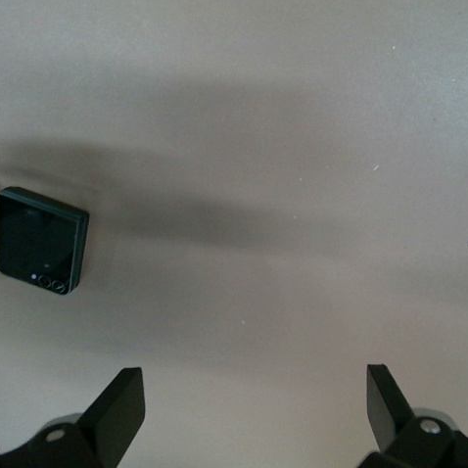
Relative to the camera, the phone sits at a depth of 33.0 cm.
As shown by the wrist cam, the gripper reaches the phone in aim by moving up.
The arm's lateral step to align the jaws with the phone is 19.5 cm to the left.
